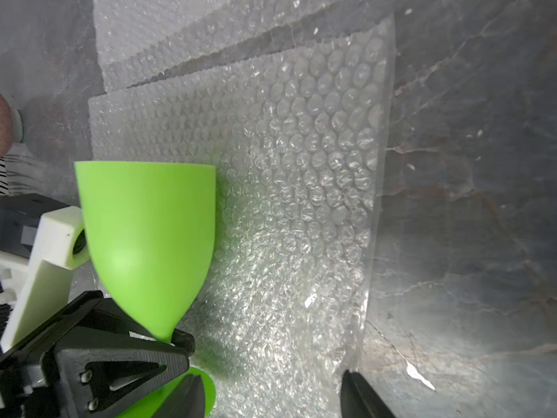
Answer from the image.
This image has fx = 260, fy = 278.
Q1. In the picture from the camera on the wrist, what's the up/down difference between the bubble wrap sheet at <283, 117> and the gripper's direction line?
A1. up: 8 centimeters

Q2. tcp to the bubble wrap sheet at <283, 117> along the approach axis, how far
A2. 11 centimeters

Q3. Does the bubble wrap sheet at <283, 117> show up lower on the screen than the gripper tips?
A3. no

